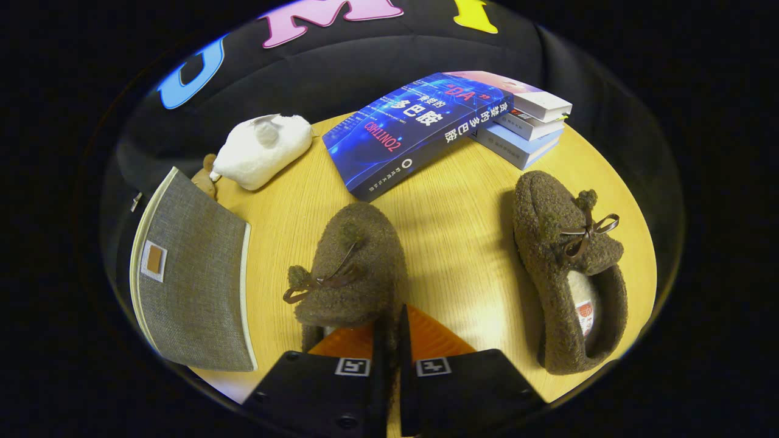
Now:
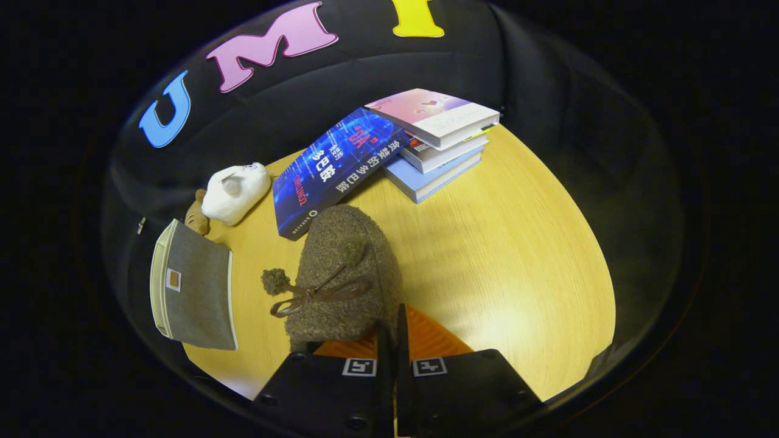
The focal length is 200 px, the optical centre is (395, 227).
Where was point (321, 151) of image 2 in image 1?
[404, 101]
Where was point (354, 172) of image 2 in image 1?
[467, 122]
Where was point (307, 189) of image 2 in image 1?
[396, 134]
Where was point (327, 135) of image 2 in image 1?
[403, 90]
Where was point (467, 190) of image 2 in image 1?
[560, 166]
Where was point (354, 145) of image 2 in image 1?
[458, 98]
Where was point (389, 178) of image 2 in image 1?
[485, 142]
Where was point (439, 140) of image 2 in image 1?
[544, 112]
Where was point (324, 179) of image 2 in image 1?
[426, 123]
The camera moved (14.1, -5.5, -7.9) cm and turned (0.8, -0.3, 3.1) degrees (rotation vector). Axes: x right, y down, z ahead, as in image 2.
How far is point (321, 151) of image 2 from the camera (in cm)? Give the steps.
Match in image 1: (404, 101)
Lens distortion: too large to triangulate
Depth by eye ≈ 32.9 cm
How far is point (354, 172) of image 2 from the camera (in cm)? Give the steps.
Match in image 1: (467, 122)
Lens distortion: too large to triangulate
Depth by eye ≈ 28.3 cm
